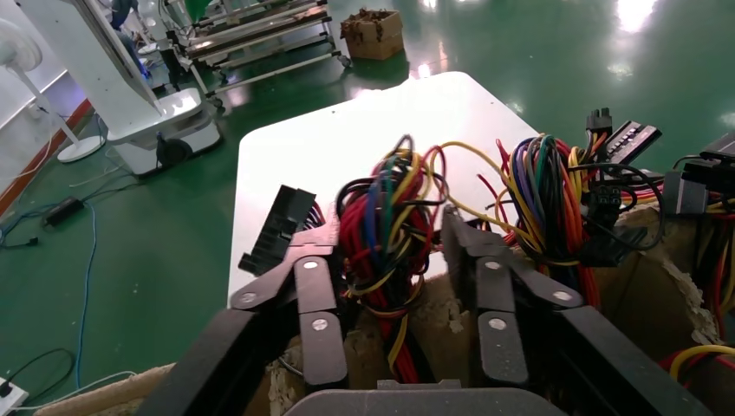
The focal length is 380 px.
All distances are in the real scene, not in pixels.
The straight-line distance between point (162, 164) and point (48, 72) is 199.0 cm.
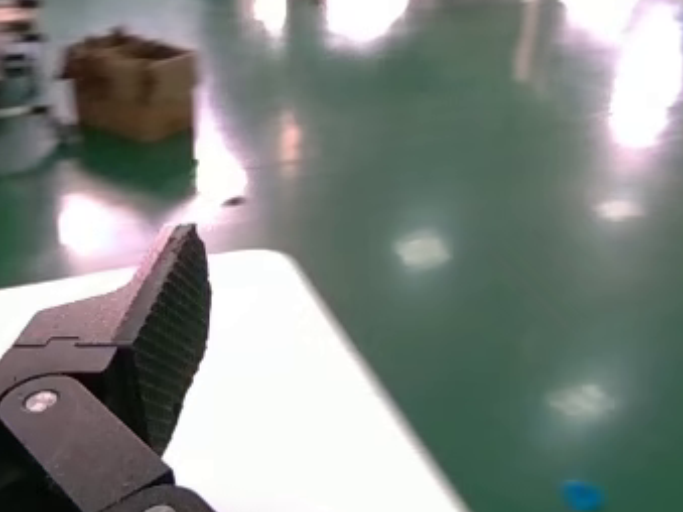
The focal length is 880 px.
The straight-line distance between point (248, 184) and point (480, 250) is 78.8 cm.
